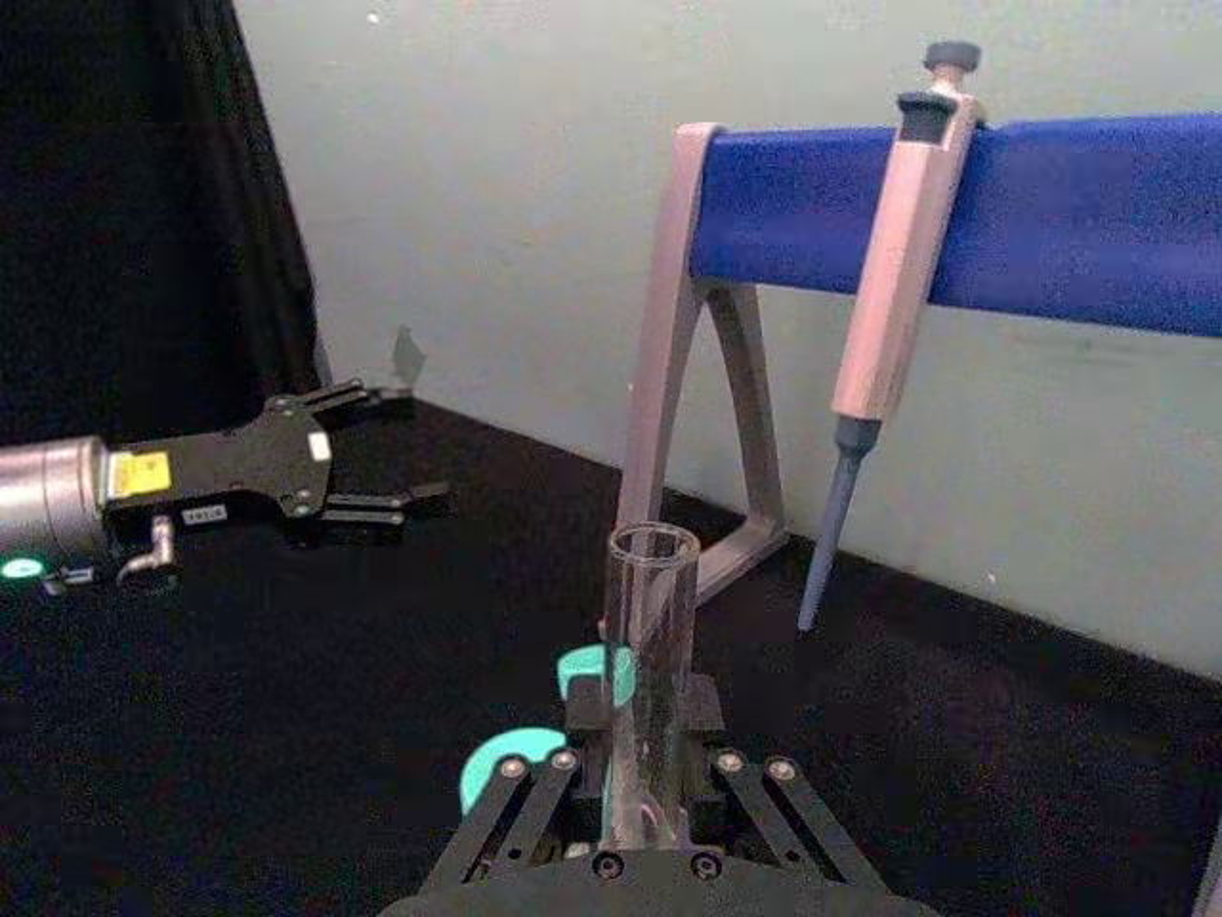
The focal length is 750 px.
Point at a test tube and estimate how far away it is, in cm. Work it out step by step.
Pixel: (652, 677)
Edge pixels: (604, 684), (686, 688)
Apparent span = sqrt((686 - 604)**2 + (688 - 684)**2) = 82 px
True span ~ 1.5 cm
Distance from the camera = focal length * true span / apparent span = 750 * 1.5 / 82 = 13.7 cm
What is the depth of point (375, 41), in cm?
69.2
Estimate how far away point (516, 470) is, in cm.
66.6
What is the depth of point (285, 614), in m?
0.48
